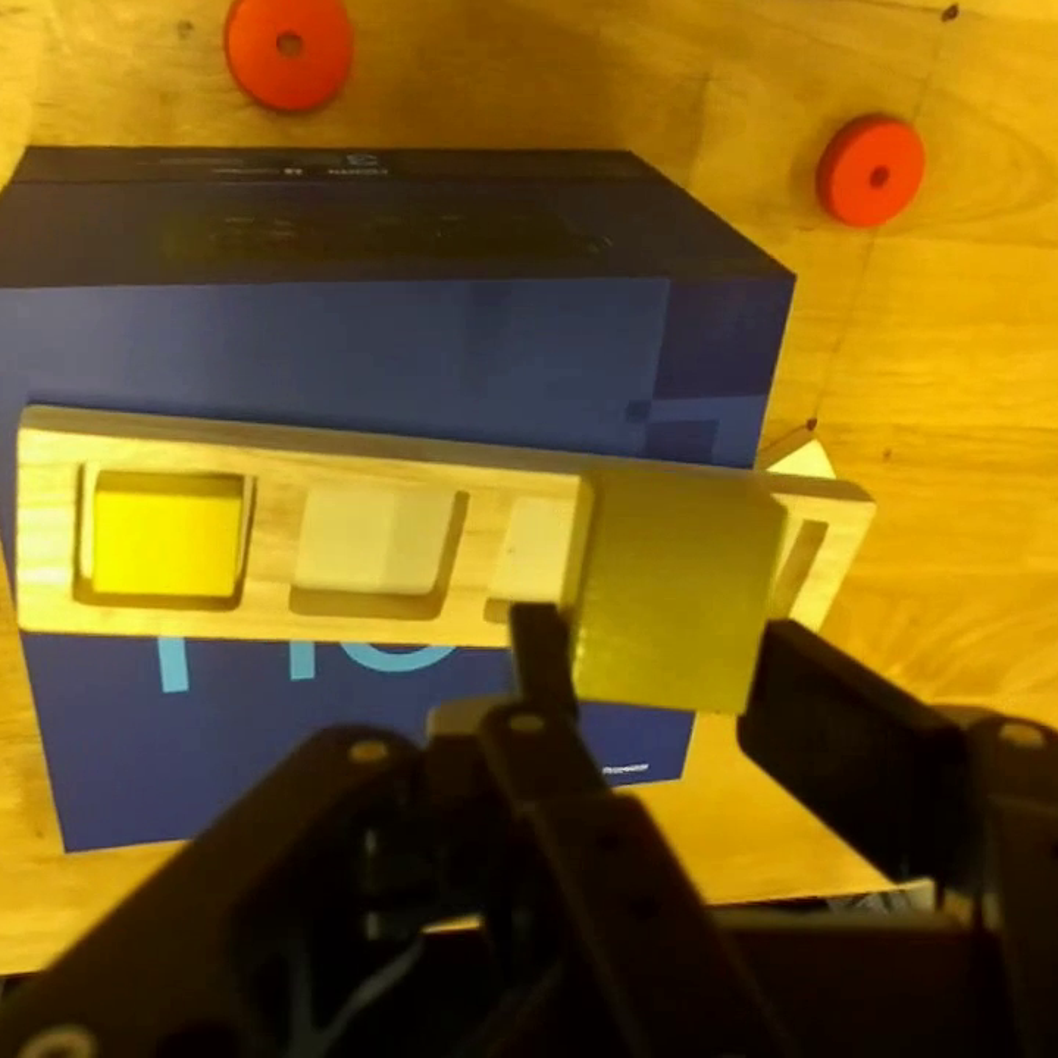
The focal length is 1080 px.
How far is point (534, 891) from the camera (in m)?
0.10
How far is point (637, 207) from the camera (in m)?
0.30
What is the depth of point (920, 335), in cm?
42.4
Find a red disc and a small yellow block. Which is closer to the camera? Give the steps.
Red disc: at (872, 163), depth ≈ 36.9 cm
Small yellow block: at (166, 516), depth ≈ 24.2 cm
Depths: 24.2 < 36.9
Answer: small yellow block
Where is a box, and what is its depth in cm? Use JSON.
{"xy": [460, 296], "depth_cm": 24.5}
